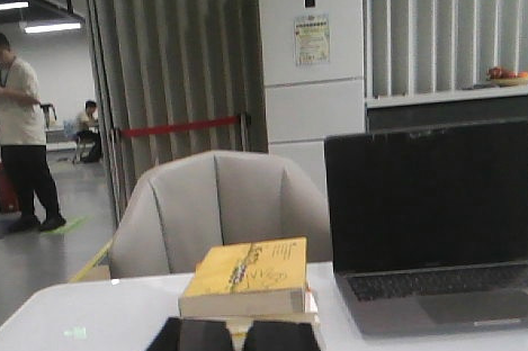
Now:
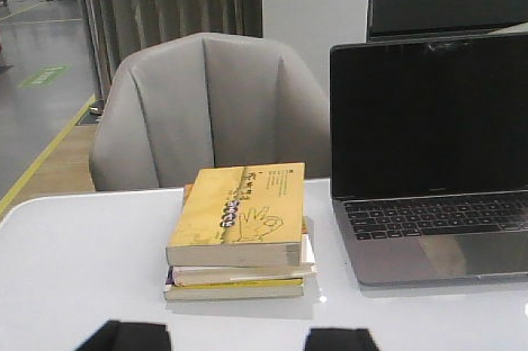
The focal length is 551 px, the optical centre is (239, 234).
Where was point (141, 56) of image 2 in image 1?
[159, 170]
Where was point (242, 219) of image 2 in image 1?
[249, 277]
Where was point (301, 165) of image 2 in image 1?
[303, 240]
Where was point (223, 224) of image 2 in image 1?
[232, 281]
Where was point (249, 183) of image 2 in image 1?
[256, 254]
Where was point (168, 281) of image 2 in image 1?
hidden
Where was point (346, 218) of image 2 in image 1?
[348, 287]
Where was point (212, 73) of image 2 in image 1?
[222, 184]
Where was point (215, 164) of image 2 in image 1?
hidden
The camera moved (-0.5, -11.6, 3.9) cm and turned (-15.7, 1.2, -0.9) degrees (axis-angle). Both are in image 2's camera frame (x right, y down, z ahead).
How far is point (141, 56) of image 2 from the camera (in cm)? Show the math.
Same point in image 1: (159, 170)
Lens distortion: small
Corrected for the turn = (159, 170) rotated by (15.7, -1.2, 0.9) degrees = (143, 6)
Shift in y = 6 − 56 = -50 px
Pixels from centre = 6 − 234 = -228 px
Depth = (focal length × move down − pixels from centre × move ahead) / shift = (551 × (-11.6) − (-228) × 3.9) / (-50) = (-6391.6 − (-889.2)) / (-50) = -5502.4 / (-50) = 110.0 cm
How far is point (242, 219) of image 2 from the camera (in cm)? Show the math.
Same point in image 1: (249, 277)
Lens distortion: small
Corrected for the turn = (249, 277) rotated by (15.7, -1.2, 0.9) degrees = (238, 125)
Shift in y = 125 − 219 = -94 px
Pixels from centre = 125 − 234 = -109 px
Depth = (focal length × move down − pixels from centre × move ahead) / shift = (551 × (-11.6) − (-109) × 3.9) / (-94) = (-6391.6 − (-425.1)) / (-94) = -5966.5 / (-94) = 63.5 cm
